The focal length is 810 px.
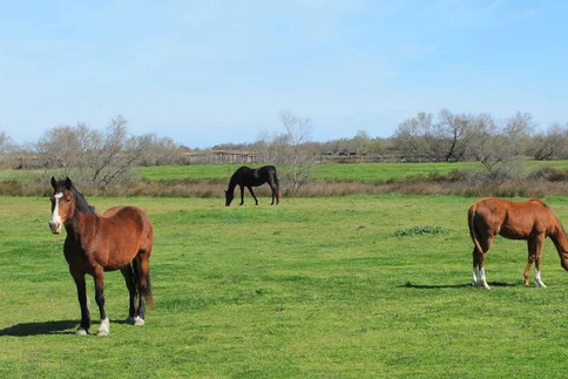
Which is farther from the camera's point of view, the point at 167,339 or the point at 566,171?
the point at 566,171

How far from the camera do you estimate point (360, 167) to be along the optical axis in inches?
3092

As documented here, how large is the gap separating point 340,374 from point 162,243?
1448 cm

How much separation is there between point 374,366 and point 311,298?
14.7 feet

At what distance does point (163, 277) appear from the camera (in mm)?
15870

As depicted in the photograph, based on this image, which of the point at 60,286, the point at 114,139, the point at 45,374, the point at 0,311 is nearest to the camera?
the point at 45,374

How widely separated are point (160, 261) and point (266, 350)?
932 centimetres

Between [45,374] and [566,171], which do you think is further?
[566,171]

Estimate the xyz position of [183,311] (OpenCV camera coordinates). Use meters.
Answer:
(-1.54, 1.87, 12.39)

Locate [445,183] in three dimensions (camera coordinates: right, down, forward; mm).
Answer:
(9271, -334, 46971)

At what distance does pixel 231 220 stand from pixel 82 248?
17.8m

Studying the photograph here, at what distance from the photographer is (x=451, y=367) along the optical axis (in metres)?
8.38

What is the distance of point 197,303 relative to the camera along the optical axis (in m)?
12.9

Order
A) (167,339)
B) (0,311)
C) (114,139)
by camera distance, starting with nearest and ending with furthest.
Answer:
(167,339) < (0,311) < (114,139)

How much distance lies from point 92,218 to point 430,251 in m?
10.3

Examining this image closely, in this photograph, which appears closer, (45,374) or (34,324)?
(45,374)

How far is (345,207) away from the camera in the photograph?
33.4m

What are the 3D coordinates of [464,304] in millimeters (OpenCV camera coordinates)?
(2633, 1682, 11928)

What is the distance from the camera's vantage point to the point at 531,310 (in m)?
11.4

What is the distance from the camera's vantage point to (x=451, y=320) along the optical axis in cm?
1082

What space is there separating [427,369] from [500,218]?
580cm

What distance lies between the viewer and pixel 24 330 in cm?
1119

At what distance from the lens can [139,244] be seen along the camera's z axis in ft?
37.4
